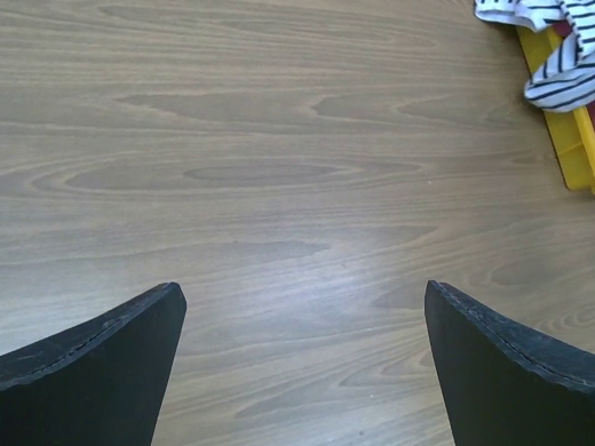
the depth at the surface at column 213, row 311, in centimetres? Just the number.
38.5
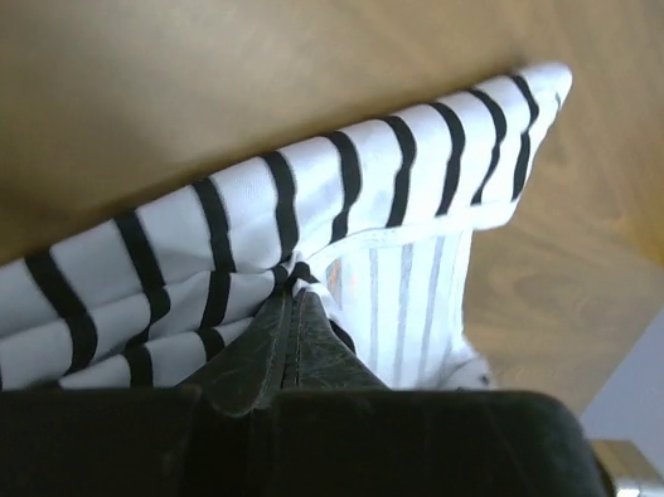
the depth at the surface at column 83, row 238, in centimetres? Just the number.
10.2
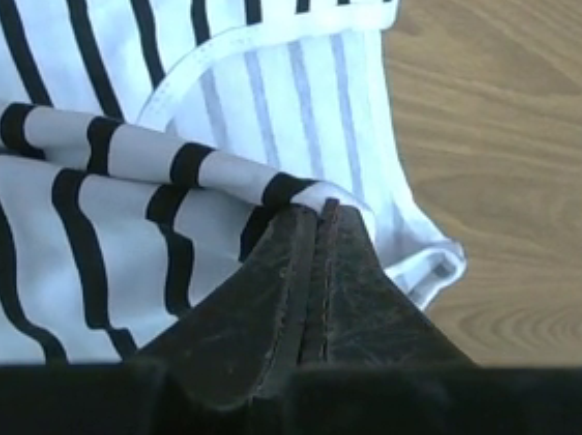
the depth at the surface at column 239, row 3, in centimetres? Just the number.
25.3
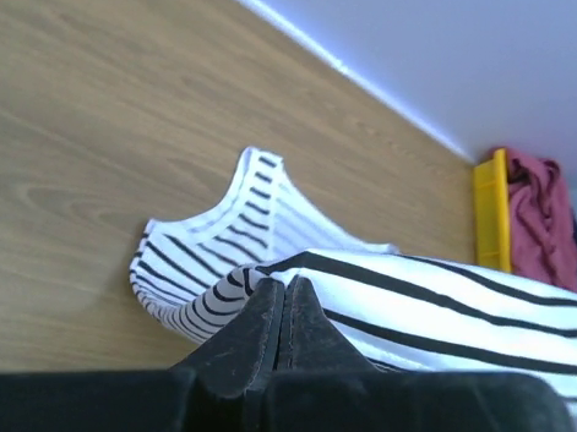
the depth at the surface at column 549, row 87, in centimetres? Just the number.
67.0
